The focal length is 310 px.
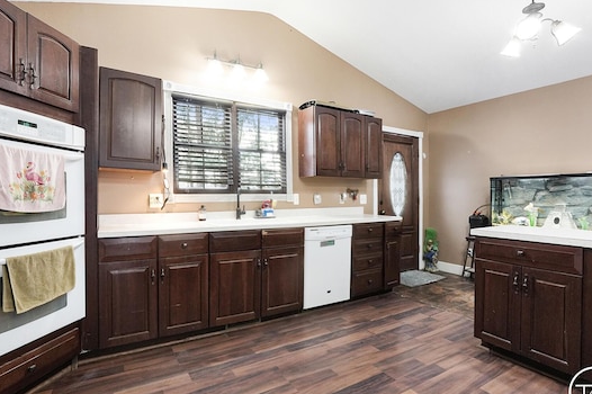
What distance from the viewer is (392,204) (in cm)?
487

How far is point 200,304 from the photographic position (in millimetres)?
2518

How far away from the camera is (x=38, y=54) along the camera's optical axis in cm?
179

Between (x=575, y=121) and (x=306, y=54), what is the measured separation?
3.12 metres

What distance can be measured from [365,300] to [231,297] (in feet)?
5.52

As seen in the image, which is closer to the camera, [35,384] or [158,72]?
[35,384]

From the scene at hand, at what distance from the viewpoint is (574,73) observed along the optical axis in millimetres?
3637

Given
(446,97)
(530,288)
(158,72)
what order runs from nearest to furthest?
(530,288), (158,72), (446,97)

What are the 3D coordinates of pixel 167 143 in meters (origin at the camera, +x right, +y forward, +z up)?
(-1.23, 2.94, 0.51)

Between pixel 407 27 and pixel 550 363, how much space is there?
317cm

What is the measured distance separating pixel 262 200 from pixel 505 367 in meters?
2.52

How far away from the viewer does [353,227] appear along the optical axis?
3.49 m

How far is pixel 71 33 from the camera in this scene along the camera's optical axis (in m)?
2.55

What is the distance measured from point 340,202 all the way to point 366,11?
85.4 inches

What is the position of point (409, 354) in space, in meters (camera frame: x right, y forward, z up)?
(0.85, 2.41, -1.18)

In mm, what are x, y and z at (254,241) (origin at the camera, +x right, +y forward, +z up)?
(-372, 2786, -398)

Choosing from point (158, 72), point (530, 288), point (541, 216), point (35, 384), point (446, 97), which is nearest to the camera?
point (35, 384)

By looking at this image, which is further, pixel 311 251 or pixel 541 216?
pixel 541 216

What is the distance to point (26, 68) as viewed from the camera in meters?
1.71

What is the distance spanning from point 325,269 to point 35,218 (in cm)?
244

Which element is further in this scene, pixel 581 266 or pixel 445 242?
pixel 445 242

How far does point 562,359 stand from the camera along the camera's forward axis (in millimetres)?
2041

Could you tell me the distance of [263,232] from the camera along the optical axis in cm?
285
